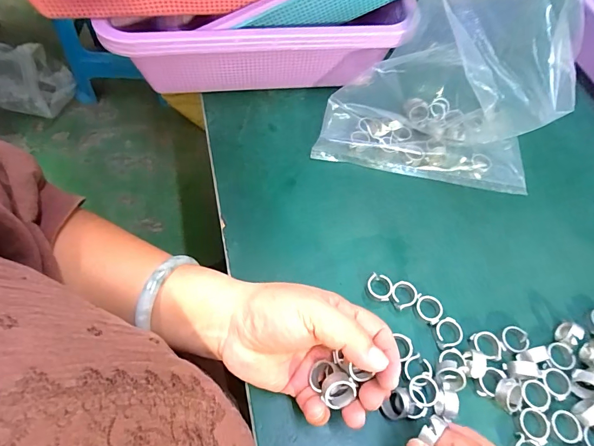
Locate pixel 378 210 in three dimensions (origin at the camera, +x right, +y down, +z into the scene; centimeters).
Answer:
(7.7, -1.2, 35.6)

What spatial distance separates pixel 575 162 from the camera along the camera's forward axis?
0.402 m

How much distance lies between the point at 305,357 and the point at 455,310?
0.457 ft

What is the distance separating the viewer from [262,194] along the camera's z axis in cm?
35.9

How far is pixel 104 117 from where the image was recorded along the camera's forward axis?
1357 mm

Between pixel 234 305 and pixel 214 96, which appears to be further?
pixel 214 96

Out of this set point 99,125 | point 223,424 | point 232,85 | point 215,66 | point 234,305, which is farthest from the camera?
point 99,125

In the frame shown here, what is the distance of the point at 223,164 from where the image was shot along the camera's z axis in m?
0.369

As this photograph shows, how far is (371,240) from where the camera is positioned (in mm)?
342

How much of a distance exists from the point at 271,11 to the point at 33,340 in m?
0.307

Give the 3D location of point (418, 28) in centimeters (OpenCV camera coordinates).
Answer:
(11.7, -18.8, 36.3)

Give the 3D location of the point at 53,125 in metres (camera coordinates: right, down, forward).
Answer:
(-0.851, -0.339, 1.314)

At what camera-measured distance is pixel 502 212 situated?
0.369m

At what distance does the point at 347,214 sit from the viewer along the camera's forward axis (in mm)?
354

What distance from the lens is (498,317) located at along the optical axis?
0.312 m

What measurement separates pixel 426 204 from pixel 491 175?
7.9 cm

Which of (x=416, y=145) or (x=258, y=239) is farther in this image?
(x=416, y=145)

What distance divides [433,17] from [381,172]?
0.152 m

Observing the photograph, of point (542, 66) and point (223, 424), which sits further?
point (542, 66)

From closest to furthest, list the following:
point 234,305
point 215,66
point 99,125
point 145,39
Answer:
point 234,305 < point 145,39 < point 215,66 < point 99,125

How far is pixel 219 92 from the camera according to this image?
41.8 centimetres

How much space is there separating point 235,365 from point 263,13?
29.0 centimetres

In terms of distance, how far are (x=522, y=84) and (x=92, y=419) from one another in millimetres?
311
